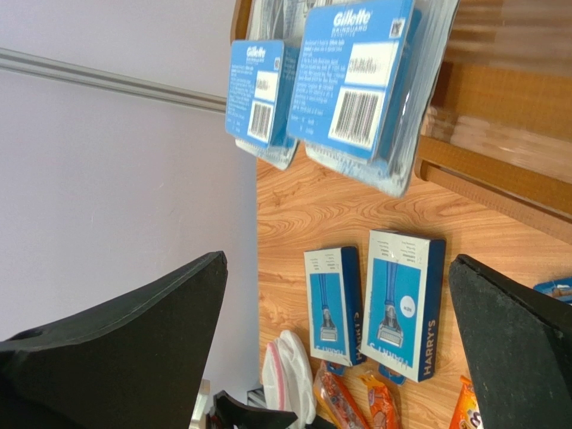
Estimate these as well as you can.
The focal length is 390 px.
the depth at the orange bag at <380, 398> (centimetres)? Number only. 56.2
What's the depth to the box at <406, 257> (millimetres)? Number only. 524
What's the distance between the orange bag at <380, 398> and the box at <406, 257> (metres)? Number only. 0.217
